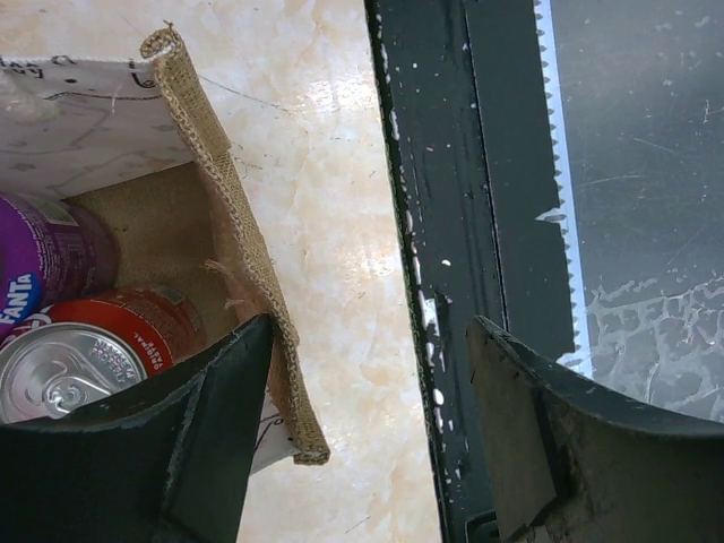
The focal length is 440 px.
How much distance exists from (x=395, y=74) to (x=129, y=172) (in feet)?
0.578

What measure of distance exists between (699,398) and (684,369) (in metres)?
0.030

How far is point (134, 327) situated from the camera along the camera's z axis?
169mm

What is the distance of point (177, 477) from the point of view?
0.253ft

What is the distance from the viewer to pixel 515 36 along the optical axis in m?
0.305

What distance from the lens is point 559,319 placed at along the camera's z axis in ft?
1.071

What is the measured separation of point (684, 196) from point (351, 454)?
32.2 cm

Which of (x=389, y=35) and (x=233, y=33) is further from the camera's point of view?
(x=389, y=35)

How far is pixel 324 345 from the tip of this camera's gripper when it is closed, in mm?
151

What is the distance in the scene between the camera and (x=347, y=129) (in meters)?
0.289

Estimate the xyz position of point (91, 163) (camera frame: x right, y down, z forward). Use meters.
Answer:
(-0.135, -0.053, 0.214)

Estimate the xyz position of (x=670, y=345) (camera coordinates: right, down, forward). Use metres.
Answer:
(0.242, 0.059, 0.349)

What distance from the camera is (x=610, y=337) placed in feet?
1.106

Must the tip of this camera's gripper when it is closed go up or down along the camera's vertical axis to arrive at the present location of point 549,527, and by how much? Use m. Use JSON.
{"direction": "down", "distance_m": 0.029}

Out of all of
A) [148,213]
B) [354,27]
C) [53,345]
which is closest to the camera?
[53,345]

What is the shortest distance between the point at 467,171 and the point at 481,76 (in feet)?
0.215

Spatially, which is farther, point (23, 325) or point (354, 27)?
point (354, 27)

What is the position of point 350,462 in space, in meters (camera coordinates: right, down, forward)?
(-0.012, 0.131, 0.303)

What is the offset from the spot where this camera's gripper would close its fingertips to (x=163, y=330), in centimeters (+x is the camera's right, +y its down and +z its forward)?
(-8.6, 0.5, 3.4)

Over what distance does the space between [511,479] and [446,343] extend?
21.1 centimetres

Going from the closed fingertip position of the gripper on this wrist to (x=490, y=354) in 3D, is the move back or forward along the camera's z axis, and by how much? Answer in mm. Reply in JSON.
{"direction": "back", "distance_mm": 30}

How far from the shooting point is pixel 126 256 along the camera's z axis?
0.859 ft

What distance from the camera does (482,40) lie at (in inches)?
11.82

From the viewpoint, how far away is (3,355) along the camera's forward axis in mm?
151

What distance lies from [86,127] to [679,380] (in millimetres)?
429

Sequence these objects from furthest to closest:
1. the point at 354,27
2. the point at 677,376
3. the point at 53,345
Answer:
1. the point at 677,376
2. the point at 354,27
3. the point at 53,345
